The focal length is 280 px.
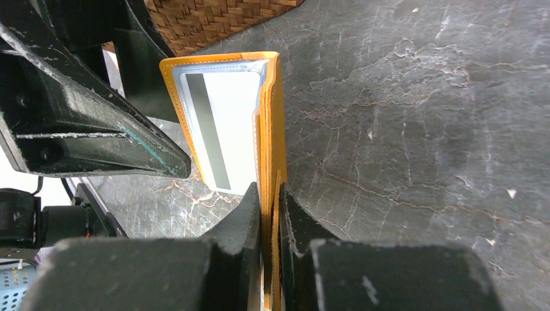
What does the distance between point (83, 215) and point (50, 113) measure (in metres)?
0.371

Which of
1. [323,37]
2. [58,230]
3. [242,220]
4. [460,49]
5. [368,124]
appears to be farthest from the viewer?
[58,230]

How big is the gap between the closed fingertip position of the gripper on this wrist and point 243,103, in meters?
0.048

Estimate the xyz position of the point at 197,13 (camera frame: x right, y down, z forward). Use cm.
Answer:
(-6.3, -11.9, 23.2)

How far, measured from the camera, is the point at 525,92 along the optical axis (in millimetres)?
124

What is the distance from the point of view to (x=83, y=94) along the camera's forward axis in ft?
0.410

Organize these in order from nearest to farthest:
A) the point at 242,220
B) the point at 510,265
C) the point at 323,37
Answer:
1. the point at 242,220
2. the point at 510,265
3. the point at 323,37

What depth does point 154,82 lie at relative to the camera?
190 mm

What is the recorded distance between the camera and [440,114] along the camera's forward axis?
146 mm

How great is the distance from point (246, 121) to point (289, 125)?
5.9cm

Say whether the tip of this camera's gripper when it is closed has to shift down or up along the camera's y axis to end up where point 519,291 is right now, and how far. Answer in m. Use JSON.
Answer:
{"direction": "down", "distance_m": 0.041}

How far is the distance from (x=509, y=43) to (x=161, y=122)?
327 millimetres

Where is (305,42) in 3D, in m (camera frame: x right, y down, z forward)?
(0.024, -0.086, 0.211)

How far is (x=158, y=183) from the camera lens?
13.28 inches

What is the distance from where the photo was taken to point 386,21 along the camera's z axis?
0.170 metres

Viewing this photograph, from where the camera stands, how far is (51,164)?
0.147 meters

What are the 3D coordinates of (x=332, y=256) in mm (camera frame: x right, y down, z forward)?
(7, 12, 33)

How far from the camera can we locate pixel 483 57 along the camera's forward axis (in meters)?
0.136

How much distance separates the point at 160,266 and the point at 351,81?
0.570 ft

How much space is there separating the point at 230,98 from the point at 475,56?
126 mm

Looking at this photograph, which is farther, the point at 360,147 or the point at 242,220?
the point at 360,147

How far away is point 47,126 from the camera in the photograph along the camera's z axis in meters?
0.139

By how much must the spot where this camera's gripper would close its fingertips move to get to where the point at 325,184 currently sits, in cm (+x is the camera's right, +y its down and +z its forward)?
(3.6, 0.2, 3.7)

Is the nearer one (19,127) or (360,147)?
(19,127)

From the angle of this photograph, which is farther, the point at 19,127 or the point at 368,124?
the point at 368,124

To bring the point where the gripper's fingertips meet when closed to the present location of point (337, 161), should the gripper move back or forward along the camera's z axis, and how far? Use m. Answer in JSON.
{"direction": "forward", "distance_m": 0.033}

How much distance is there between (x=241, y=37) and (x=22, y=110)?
0.182m
